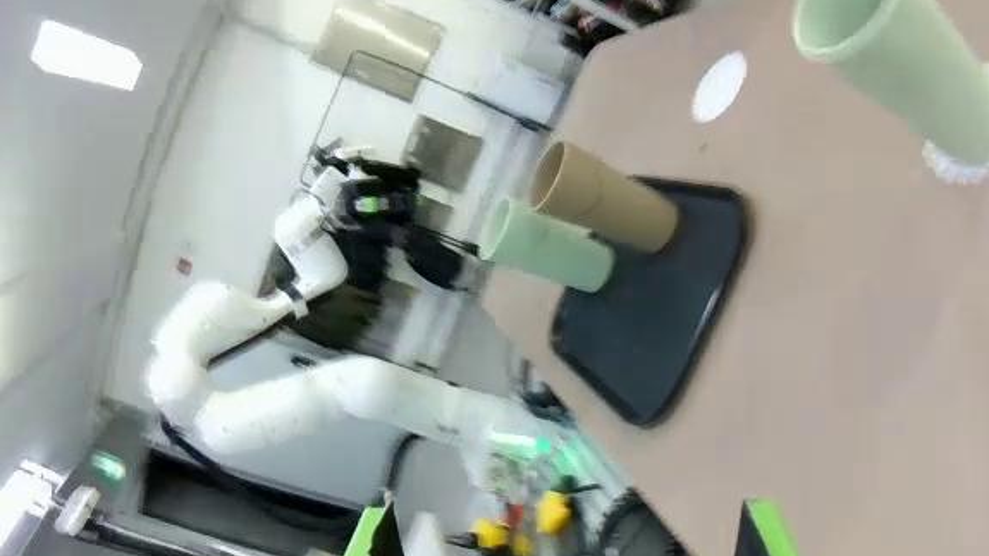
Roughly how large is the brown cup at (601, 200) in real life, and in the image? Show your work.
Actual size ≈ 17.3 cm
Edge pixels: (536, 168), (672, 236)
Apparent size = √((672 - 536)² + (236 - 168)²) = 152 px
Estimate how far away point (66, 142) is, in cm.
220.6
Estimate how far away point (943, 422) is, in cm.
33.9
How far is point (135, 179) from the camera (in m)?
3.331
